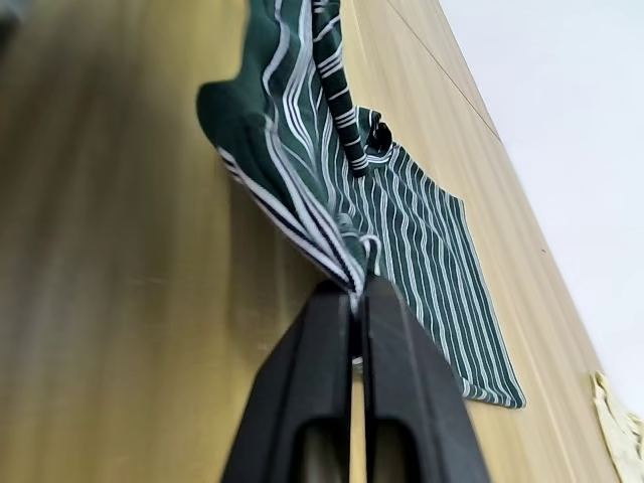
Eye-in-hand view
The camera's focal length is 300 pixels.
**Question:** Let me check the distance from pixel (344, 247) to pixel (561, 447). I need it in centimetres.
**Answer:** 47.4 cm.

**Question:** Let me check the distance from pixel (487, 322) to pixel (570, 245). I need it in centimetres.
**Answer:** 55.8 cm.

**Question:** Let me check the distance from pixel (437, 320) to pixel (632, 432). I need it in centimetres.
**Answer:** 62.0 cm.

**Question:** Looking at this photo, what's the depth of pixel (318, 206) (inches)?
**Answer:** 3.4 in.

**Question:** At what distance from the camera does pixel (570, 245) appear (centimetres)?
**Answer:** 72.8 cm.

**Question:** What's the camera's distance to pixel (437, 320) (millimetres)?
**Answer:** 277 mm.

